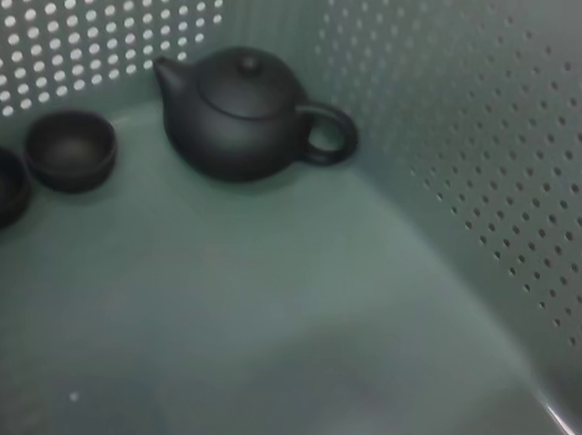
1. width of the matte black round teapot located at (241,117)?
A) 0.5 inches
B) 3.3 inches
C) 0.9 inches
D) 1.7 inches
B) 3.3 inches
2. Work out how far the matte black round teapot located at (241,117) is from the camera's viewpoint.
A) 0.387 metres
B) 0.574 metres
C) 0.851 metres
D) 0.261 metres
A) 0.387 metres
